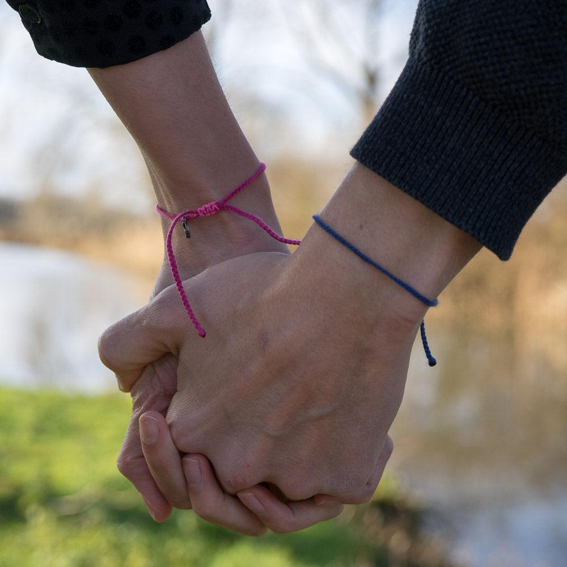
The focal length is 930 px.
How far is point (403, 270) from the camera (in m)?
0.341
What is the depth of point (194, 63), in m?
0.397
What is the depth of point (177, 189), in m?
0.417
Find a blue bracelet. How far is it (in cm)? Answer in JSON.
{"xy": [391, 276], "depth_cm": 34.1}
